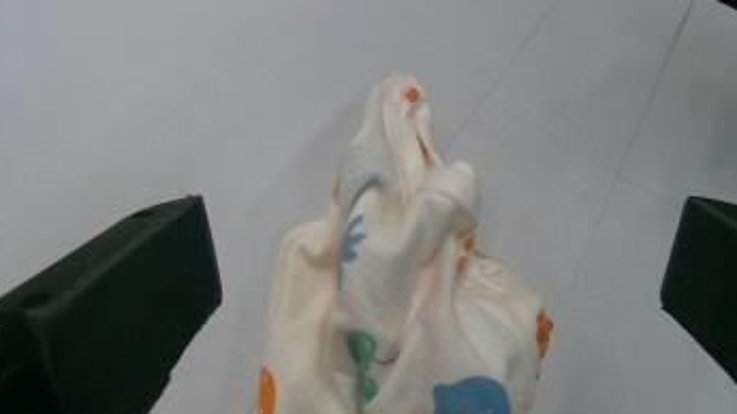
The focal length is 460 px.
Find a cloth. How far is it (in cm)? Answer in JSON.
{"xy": [404, 353], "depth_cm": 15.3}
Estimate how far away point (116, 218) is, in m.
0.200
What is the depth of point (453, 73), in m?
0.287
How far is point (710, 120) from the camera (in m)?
0.316
